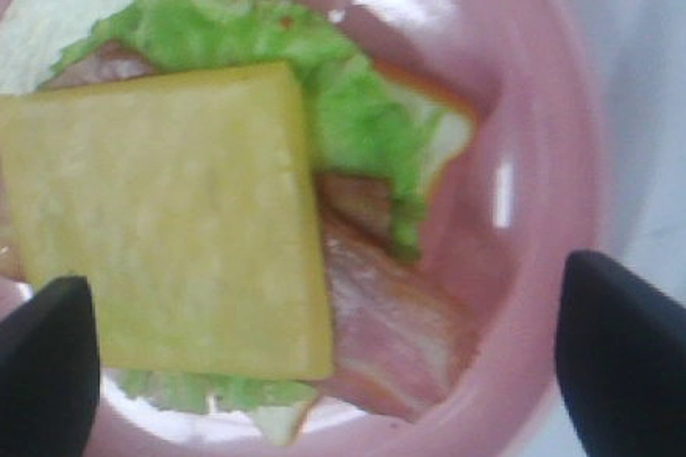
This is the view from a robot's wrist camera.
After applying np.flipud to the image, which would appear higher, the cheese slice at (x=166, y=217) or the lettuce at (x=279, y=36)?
The cheese slice.
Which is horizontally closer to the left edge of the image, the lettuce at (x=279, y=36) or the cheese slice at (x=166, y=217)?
The cheese slice.
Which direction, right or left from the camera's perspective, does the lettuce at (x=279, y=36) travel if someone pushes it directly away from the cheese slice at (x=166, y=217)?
Right.
